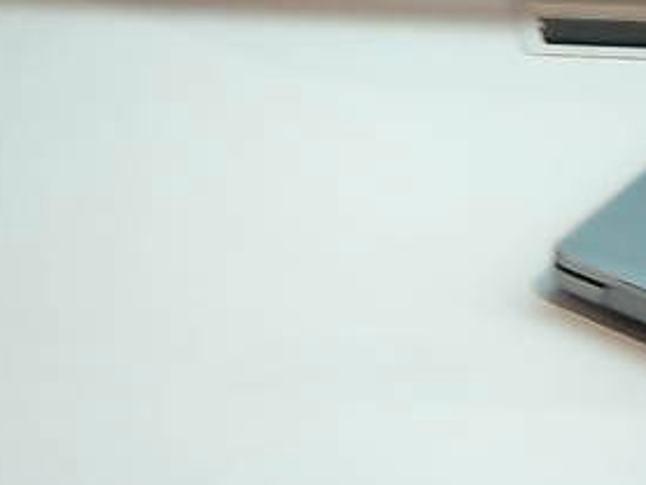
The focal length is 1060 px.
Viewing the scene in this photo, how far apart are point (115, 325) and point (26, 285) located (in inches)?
1.85

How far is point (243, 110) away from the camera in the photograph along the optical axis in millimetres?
566

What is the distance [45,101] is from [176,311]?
214 millimetres

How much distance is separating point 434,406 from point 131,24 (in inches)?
15.74

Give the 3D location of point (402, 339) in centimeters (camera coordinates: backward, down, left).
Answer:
(-39.8, 3.6, -3.0)

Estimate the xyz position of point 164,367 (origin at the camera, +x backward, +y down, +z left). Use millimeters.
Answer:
(-383, 44, 56)

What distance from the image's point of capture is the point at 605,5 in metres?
0.723

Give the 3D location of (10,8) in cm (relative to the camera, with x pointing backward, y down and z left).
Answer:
(-69.7, -15.5, 20.7)

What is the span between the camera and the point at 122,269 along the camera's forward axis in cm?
43.6

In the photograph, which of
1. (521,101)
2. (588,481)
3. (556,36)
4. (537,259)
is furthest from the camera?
(556,36)

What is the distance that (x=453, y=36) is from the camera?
2.195ft

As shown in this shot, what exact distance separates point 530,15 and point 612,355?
370 millimetres

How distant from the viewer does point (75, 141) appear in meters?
0.533

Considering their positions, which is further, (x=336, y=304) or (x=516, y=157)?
(x=516, y=157)

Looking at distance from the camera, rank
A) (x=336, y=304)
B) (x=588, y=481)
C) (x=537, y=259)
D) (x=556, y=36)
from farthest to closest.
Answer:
1. (x=556, y=36)
2. (x=537, y=259)
3. (x=336, y=304)
4. (x=588, y=481)

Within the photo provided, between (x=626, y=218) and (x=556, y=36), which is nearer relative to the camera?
(x=626, y=218)

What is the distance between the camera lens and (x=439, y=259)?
0.443 meters

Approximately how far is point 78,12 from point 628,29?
36.3 cm

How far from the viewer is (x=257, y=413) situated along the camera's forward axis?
36.3 cm

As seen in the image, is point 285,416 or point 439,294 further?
point 439,294

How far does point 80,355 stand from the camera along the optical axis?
0.388 meters

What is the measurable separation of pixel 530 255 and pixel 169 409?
0.170 meters

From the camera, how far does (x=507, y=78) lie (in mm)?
610
